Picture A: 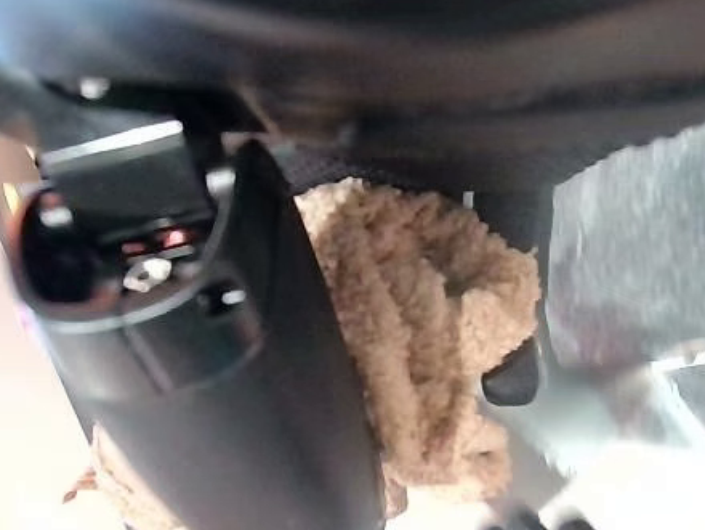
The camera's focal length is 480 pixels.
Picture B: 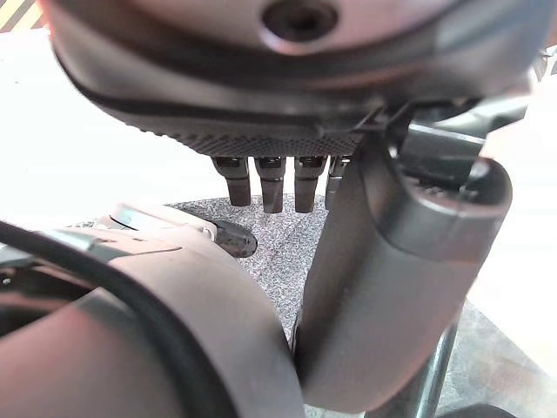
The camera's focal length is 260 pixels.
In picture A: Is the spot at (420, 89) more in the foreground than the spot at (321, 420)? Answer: yes
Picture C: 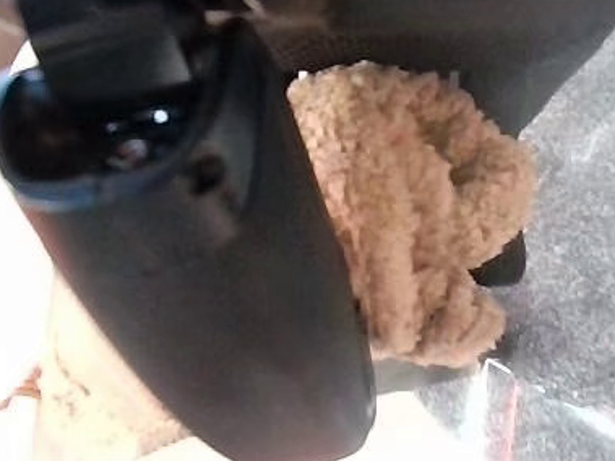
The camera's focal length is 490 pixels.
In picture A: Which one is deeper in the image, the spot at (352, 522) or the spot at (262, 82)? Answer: The spot at (352, 522) lies farther out.
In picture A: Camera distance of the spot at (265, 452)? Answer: About 7.0 centimetres.
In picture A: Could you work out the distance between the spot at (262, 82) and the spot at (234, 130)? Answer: They're about 1.1 centimetres apart.
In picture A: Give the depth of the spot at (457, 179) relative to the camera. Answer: About 8.6 centimetres.
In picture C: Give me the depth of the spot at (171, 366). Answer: Approximately 7.8 centimetres.
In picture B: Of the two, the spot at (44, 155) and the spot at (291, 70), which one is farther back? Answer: The spot at (44, 155), by depth.
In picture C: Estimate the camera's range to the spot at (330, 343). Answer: It's 8.3 centimetres away.
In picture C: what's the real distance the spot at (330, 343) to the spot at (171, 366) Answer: It comes to 2.5 centimetres.
